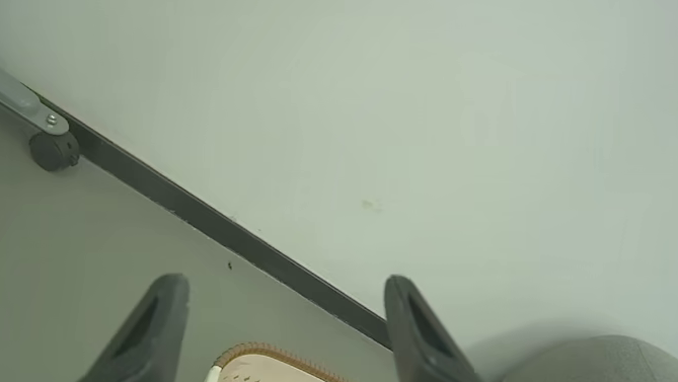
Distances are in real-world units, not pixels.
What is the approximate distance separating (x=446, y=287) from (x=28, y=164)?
0.64m

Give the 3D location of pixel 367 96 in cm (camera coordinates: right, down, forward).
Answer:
(3.5, -11.6, 65.1)

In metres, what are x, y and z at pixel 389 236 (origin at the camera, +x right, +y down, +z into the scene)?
(0.076, 0.070, 0.743)

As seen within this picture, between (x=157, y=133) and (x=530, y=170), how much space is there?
0.51m

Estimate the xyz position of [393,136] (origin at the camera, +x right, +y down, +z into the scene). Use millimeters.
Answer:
(71, -69, 673)

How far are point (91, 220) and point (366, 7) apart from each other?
43.9 centimetres

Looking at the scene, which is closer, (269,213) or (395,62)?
(395,62)

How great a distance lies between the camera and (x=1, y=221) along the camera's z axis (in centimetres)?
53.9

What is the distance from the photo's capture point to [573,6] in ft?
1.94

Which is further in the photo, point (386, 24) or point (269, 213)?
point (269, 213)

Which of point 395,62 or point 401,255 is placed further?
point 401,255

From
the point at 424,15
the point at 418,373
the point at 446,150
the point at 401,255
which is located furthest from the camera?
the point at 401,255

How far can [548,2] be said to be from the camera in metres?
0.59

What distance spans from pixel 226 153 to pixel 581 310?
1.946 ft

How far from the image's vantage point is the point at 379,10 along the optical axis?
1.982ft

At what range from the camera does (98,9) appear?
61.4cm

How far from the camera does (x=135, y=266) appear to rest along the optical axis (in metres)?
0.62

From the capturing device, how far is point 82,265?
0.57 m

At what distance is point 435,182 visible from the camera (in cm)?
69.8

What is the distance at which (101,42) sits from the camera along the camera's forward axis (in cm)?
63.3

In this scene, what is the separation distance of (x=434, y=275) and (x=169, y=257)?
0.40 meters

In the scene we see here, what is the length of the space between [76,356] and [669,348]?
0.88 m

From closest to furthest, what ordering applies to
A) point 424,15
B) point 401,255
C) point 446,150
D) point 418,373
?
1. point 418,373
2. point 424,15
3. point 446,150
4. point 401,255
